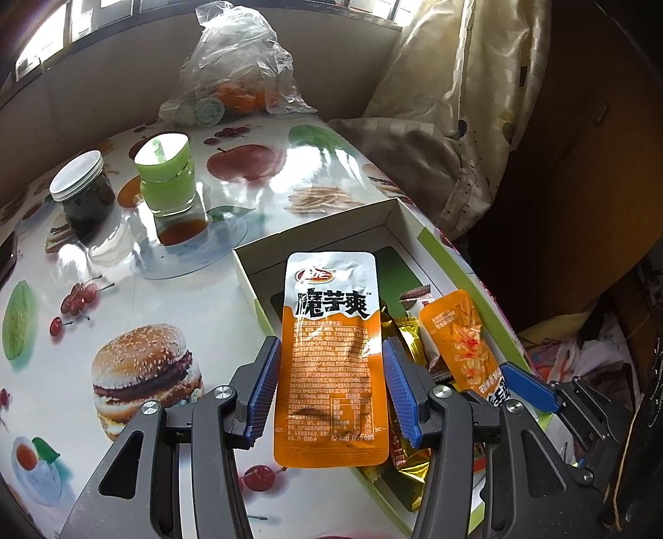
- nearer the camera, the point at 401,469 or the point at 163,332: The point at 401,469.
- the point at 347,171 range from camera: 280 millimetres.
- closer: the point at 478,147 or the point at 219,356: The point at 219,356.
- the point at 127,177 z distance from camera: 217 millimetres.
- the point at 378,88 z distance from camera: 473 millimetres.
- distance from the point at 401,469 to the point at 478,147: 558 millimetres.
